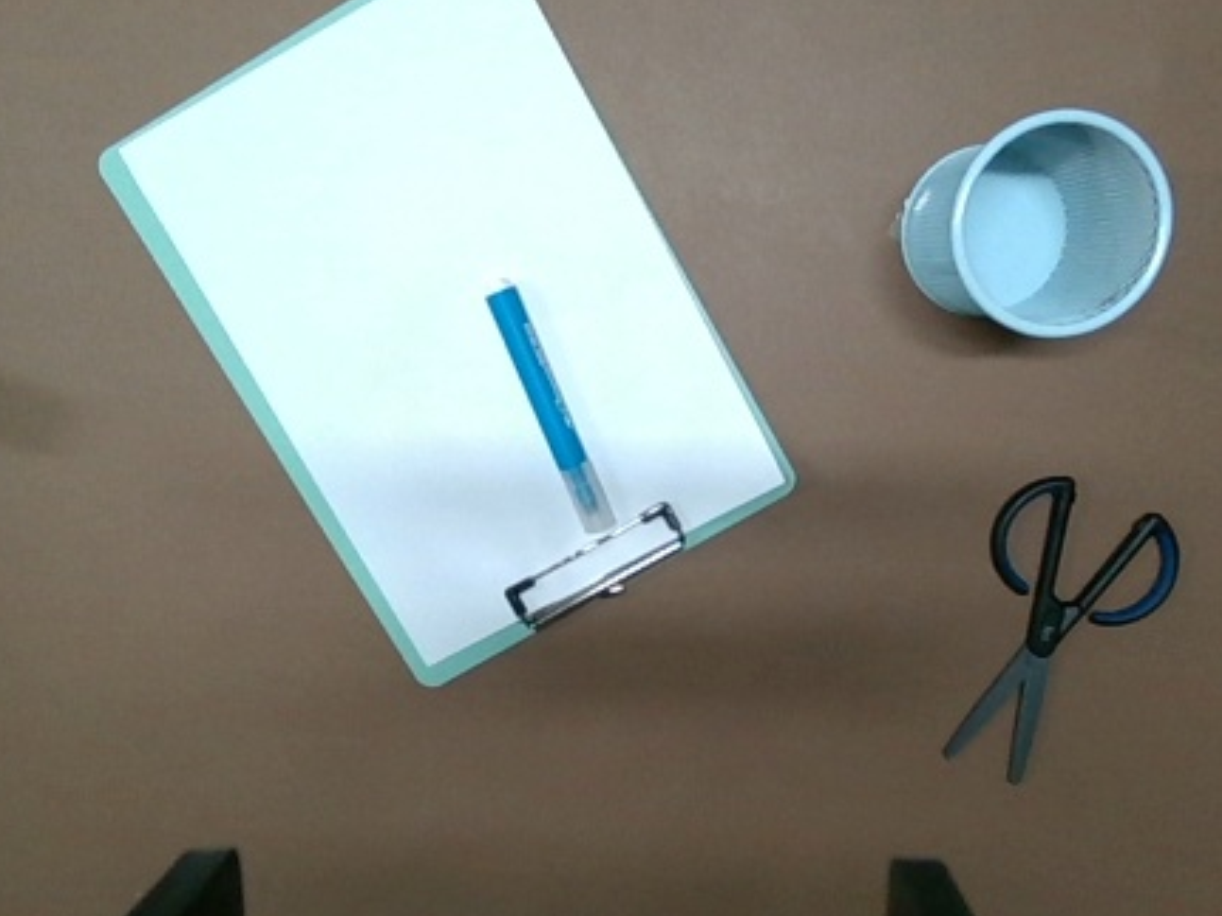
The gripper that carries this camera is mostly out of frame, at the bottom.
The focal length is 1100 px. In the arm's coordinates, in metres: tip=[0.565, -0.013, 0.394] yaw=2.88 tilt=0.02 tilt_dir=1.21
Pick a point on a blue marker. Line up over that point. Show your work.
Blue marker: pixel (506, 304)
Going straight down, the gripper lands at: (620, 496)
Error right in the picture: about -0.053 m
Error up in the picture: about 0.096 m
Picture right, in the arm's axes = (cos(yaw), sin(yaw)) = (cos(2.88), sin(2.88)) = (-0.966, 0.259)
Picture up, in the arm's axes = (-sin(yaw), cos(yaw)) = (-0.259, -0.966)
Move = error right * picture right + error up * picture up = -0.053 * (-0.966, 0.259) + 0.096 * (-0.259, -0.966) = (0.026, -0.106) m
Target = tip + move = (0.565, -0.013) + (0.026, -0.106) = (0.591, -0.119) m
Length of the move = sqrt(0.026^2 + (-0.106)^2) = 0.109 m
Lined up before moving (within 0.02 m)? 0.109 >= 0.02, so no
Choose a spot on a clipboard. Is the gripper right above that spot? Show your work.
Clipboard: pixel (335, 205)
Going straight down, the gripper lands at: (620, 496)
Error right in the picture: about -0.135 m
Error up in the picture: about 0.145 m
Picture right, in the arm's axes = (cos(yaw), sin(yaw)) = (cos(2.88), sin(2.88)) = (-0.966, 0.259)
Picture up, in the arm's axes = (-sin(yaw), cos(yaw)) = (-0.259, -0.966)
Move = error right * picture right + error up * picture up = -0.135 * (-0.966, 0.259) + 0.145 * (-0.259, -0.966) = (0.093, -0.175) m
Target = tip + move = (0.565, -0.013) + (0.093, -0.175) = (0.658, -0.188) m
Length of the move = sqrt(0.093^2 + (-0.175)^2) = 0.198 m
Lined up (within 0.02 m)? 0.198 >= 0.02, so no
